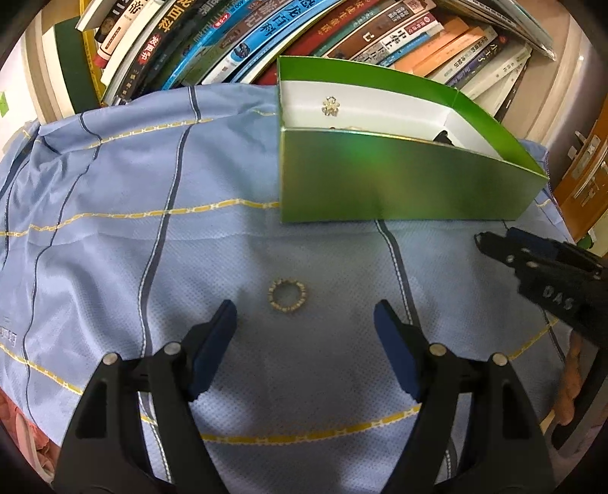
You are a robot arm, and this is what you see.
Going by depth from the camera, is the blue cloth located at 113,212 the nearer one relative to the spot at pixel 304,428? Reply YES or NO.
NO
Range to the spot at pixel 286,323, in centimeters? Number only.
12.4
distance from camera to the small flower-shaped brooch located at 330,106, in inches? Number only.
10.0
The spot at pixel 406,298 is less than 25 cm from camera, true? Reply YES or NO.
YES
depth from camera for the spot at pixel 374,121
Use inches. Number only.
10.5
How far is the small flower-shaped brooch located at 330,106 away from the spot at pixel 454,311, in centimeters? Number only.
25.7
